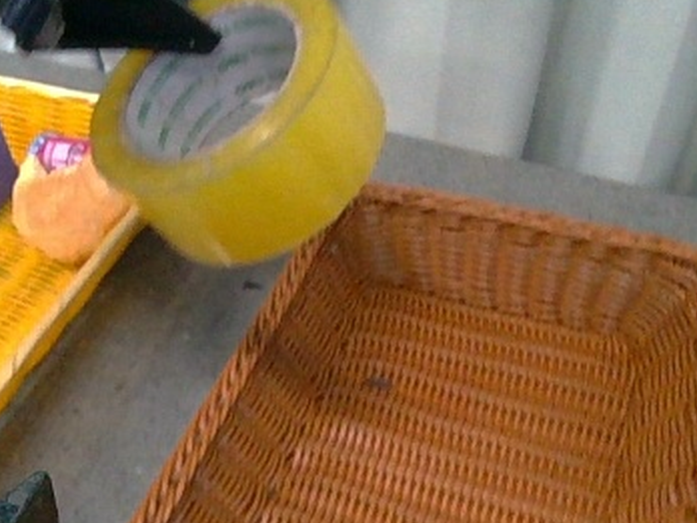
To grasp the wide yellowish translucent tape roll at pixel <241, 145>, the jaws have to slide left.
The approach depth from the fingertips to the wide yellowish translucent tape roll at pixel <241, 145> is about 21 cm.
